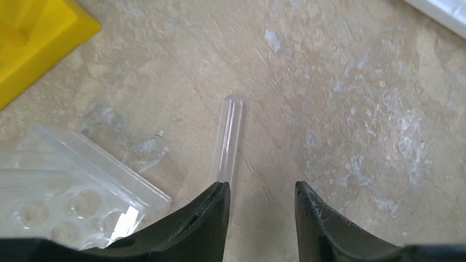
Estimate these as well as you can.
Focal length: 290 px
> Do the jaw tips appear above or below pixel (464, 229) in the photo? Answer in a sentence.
The jaw tips appear above pixel (464, 229) in the photo.
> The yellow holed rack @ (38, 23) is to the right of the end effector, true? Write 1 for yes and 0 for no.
0
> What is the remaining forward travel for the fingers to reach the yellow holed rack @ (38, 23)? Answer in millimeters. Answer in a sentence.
For the fingertips to be even with the yellow holed rack @ (38, 23), the arm must advance 88 millimeters.
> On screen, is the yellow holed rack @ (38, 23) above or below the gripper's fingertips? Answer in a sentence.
In the picture, the yellow holed rack @ (38, 23) is above the gripper's fingertips.
